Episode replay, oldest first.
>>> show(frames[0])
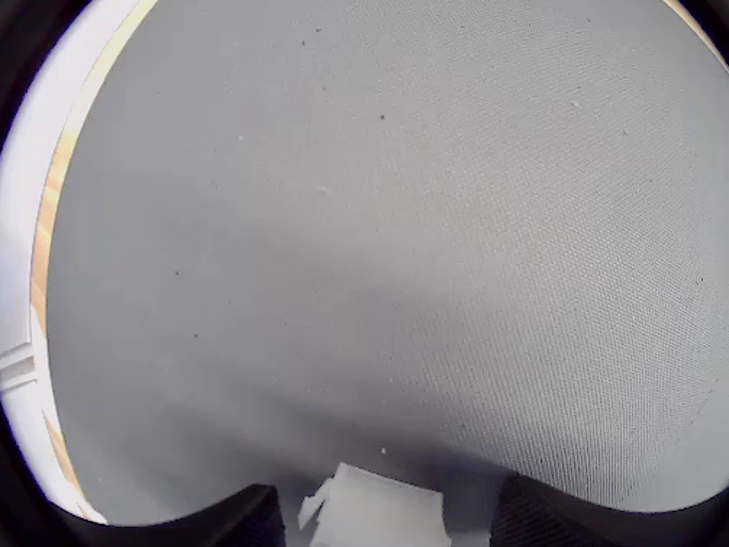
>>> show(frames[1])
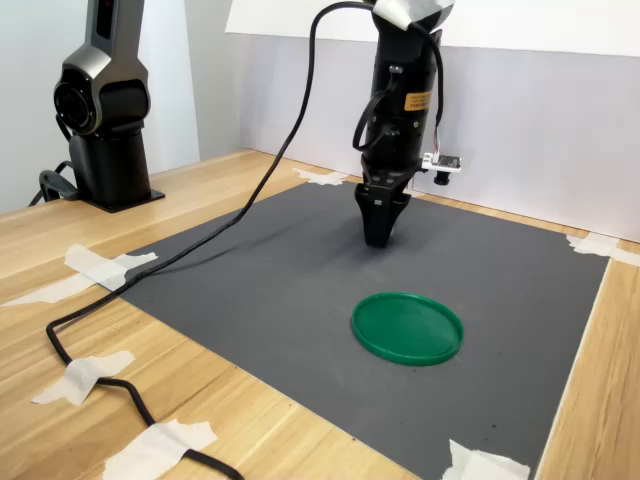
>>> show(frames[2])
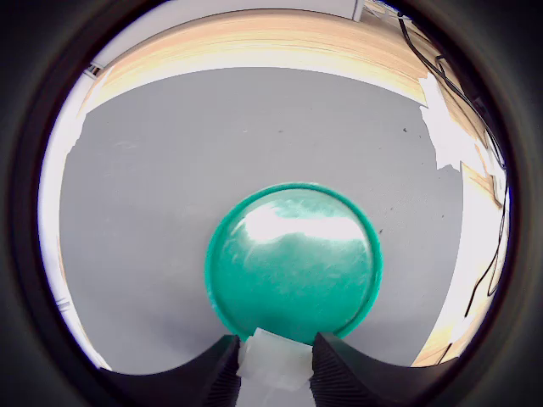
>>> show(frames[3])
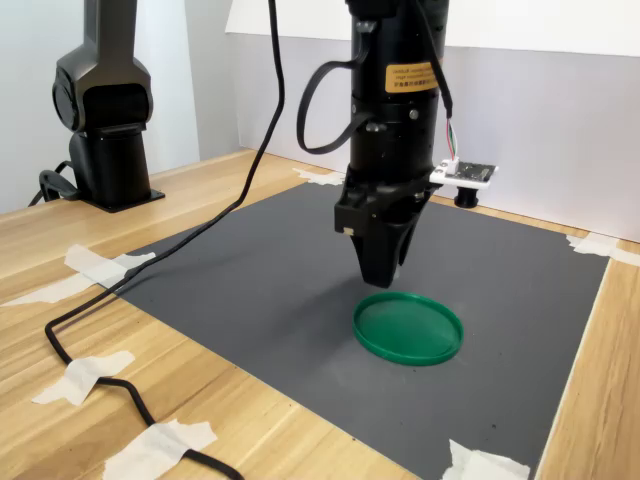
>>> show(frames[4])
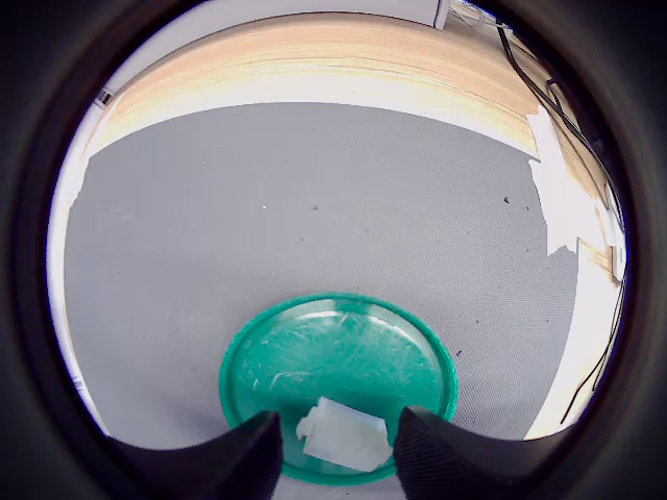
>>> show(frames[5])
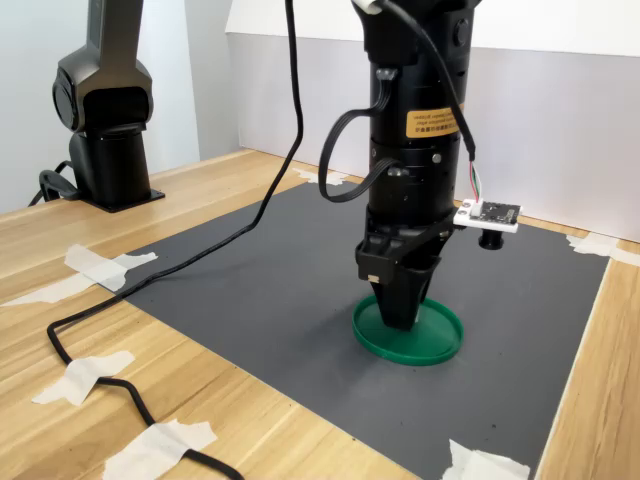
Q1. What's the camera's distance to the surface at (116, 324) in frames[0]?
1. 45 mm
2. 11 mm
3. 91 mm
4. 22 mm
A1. 3. 91 mm

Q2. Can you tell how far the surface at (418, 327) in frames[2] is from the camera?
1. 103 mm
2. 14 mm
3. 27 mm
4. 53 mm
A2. 1. 103 mm

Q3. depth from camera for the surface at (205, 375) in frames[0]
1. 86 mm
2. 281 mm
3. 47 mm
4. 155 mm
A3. 1. 86 mm

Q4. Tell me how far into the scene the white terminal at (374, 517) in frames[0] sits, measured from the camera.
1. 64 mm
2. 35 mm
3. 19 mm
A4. 1. 64 mm

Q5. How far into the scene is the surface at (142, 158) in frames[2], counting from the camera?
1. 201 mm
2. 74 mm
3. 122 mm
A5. 3. 122 mm

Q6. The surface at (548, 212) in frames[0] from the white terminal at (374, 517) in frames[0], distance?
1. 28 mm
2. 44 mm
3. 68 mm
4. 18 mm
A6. 3. 68 mm

